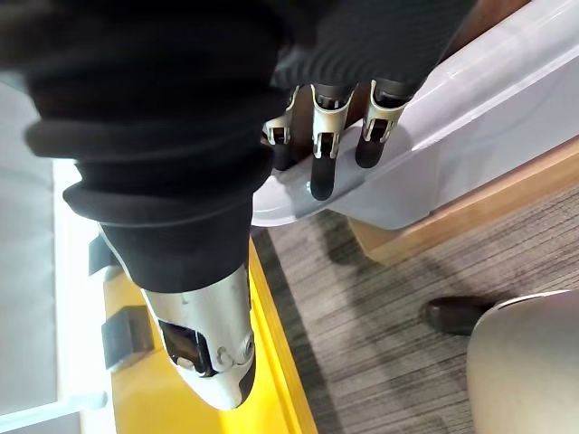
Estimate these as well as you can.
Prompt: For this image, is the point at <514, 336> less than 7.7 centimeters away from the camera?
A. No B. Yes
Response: A

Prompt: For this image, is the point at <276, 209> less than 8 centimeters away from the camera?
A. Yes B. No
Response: B

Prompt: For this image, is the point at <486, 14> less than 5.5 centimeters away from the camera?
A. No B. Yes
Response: A

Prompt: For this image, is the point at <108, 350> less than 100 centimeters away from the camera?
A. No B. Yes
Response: B

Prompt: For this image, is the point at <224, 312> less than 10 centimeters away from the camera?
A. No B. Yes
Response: B

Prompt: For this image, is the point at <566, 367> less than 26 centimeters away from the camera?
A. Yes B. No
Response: A

